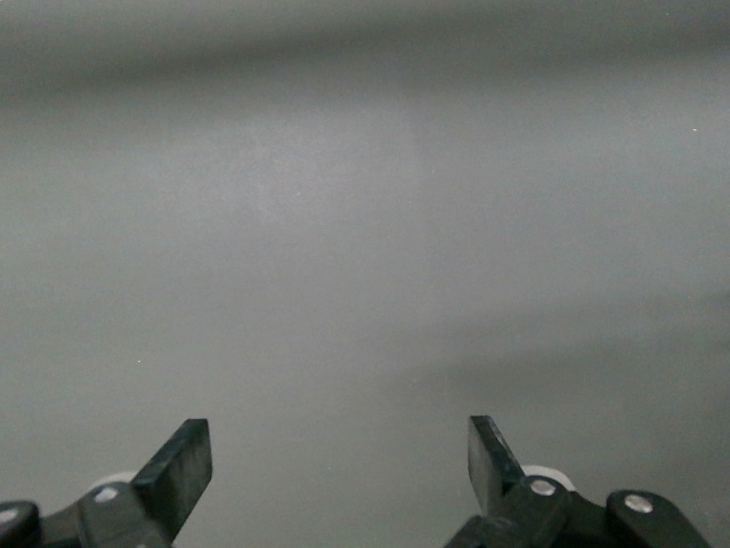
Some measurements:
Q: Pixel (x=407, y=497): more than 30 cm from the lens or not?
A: Yes.
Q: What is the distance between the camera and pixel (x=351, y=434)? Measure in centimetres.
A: Approx. 64.2 cm.
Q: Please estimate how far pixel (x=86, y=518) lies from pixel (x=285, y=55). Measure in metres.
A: Approx. 0.602 m.
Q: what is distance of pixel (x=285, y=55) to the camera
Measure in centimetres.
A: Approx. 58.4 cm.
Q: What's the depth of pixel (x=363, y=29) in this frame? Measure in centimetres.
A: Approx. 57.8 cm.
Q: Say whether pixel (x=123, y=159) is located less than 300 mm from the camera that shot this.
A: No.
